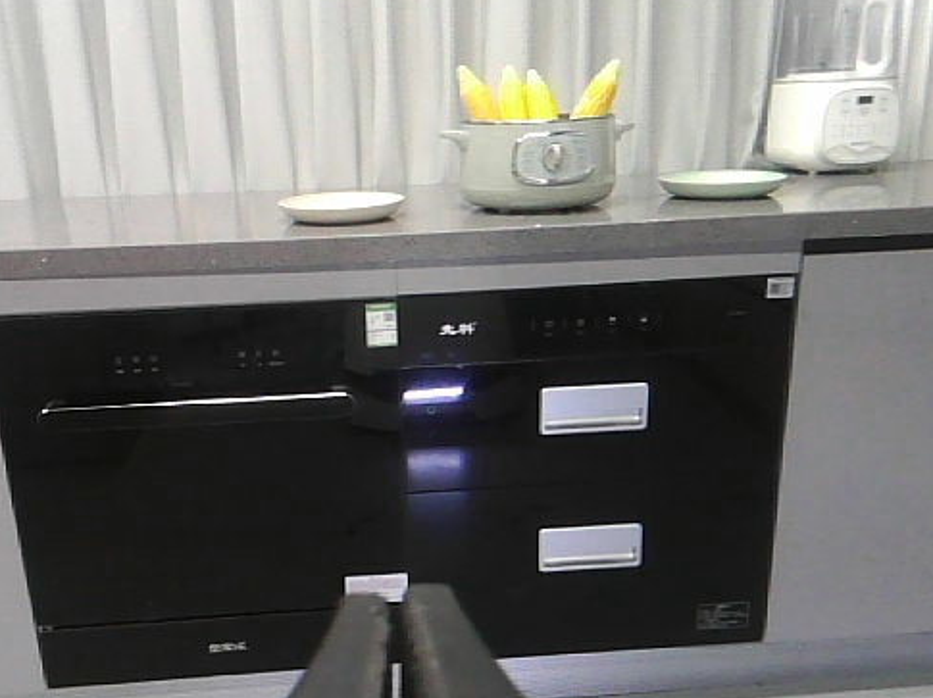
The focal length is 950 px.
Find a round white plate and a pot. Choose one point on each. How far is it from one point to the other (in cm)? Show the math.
Round white plate: pixel (329, 204), depth: about 153.7 cm
Pot: pixel (522, 164), depth: about 140.0 cm
Gap across the image: about 29.2 cm
Depth gap = 153.7 - 140.0 = 13.7 cm
Total distance = sqrt(gap across the image^2 + depth gap^2) = sqrt(29.2^2 + 13.7^2) = 32.3 cm
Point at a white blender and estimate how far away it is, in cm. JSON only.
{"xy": [833, 99], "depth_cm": 171.2}
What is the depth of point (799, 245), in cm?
137.8
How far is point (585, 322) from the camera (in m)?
1.398
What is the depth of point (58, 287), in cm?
132.4
